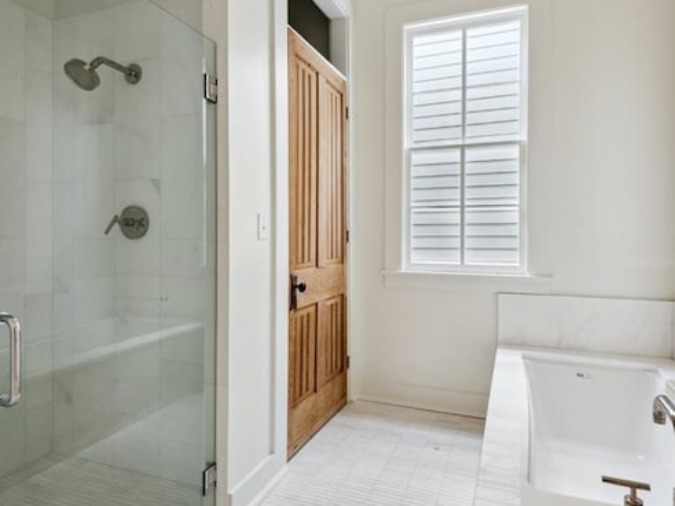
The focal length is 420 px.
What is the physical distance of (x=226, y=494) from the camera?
1.67 m

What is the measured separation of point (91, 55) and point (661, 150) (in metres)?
2.67

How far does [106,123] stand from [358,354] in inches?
78.5

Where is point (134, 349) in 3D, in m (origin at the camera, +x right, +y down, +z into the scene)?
(-0.72, 0.35, 1.59)

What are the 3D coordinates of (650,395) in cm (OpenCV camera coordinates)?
(157, 71, 196)

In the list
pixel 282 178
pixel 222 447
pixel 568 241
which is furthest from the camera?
pixel 568 241

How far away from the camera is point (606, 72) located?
2223 mm

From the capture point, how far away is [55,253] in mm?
1383

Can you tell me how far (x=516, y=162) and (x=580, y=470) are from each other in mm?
1671

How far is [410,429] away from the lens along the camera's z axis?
2.41 meters

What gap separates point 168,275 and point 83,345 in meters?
0.35

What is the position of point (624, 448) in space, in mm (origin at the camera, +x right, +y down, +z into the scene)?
(1405, 956, 1927)

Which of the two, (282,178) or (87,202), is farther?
(282,178)

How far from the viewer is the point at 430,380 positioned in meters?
2.67

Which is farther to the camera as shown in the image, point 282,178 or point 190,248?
point 282,178

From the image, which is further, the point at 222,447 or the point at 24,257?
the point at 222,447

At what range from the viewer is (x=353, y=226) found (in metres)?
2.86

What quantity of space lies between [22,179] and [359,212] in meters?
1.88

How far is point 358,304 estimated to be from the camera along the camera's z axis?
2888mm

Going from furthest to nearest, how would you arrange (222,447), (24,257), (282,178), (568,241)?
1. (568,241)
2. (282,178)
3. (222,447)
4. (24,257)

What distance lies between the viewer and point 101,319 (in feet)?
4.98

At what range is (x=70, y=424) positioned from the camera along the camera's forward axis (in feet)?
4.74

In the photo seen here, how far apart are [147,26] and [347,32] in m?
1.52
